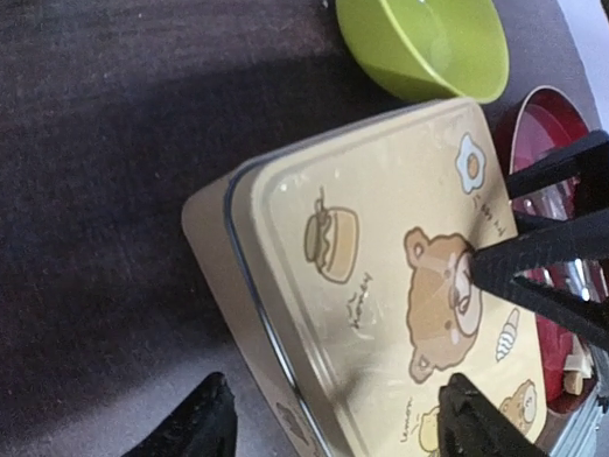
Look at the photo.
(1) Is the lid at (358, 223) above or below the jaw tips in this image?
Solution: above
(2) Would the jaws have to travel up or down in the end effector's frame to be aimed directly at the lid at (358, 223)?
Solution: up
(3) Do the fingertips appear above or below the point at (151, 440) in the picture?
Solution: above
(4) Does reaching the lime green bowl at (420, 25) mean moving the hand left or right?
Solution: right
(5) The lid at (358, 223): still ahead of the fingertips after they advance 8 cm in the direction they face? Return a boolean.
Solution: false
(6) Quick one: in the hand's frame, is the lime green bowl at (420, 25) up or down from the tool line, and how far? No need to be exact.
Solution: 9 cm up
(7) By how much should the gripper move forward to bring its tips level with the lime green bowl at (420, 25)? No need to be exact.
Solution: 18 cm
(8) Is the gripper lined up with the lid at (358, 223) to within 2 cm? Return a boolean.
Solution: false
